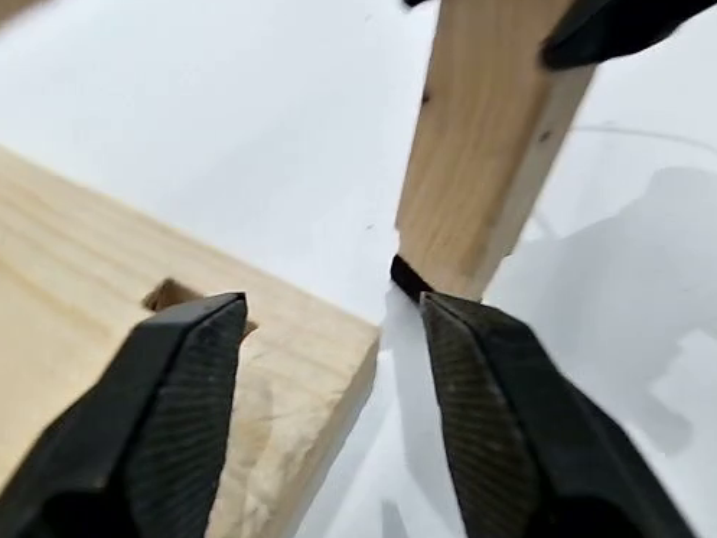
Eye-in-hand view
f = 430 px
- the spot at pixel (215, 473) / the loose leg near (494, 116) distance: 10 cm.
- the loose leg near (494, 116) z-depth: 11 cm.
- Euclidean distance the spot at pixel (525, 356) to the spot at pixel (5, 199): 19 cm.
